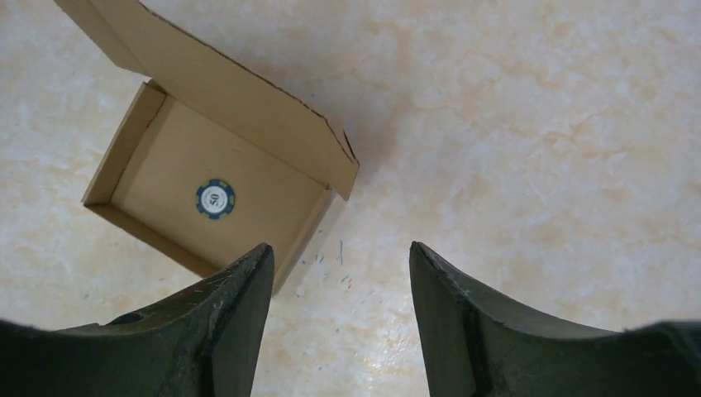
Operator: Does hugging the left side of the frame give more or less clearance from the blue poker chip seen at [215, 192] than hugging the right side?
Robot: less
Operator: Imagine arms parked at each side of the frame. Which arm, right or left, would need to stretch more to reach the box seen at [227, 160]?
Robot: right
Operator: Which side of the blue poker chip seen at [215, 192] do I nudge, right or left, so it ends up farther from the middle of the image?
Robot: right
